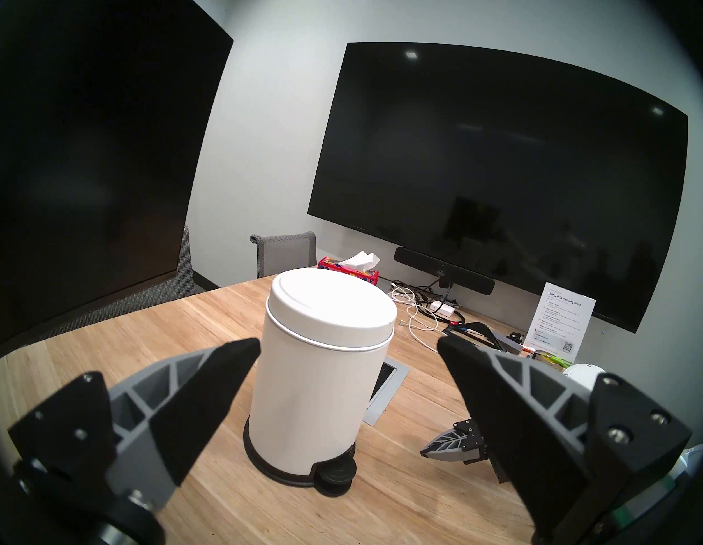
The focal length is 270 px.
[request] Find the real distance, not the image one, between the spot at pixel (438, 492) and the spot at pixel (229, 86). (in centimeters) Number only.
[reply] 258.1
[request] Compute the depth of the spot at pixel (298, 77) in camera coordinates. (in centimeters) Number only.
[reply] 159.3
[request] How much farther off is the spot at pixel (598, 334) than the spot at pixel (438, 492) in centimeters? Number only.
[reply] 65.3
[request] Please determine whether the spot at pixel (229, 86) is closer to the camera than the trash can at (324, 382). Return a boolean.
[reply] false
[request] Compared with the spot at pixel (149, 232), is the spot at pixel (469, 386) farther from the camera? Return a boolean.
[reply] false
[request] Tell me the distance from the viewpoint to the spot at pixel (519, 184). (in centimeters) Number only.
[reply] 103.2
